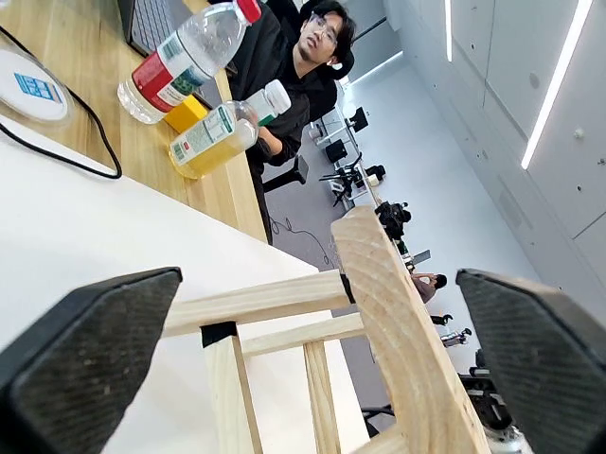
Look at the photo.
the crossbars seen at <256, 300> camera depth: 13.4 centimeters
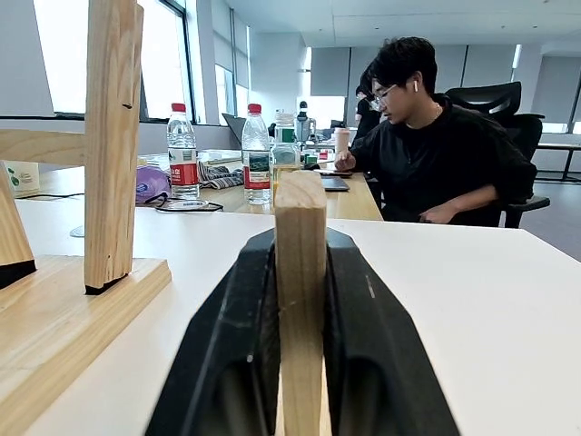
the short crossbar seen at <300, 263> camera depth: 7.3 centimeters
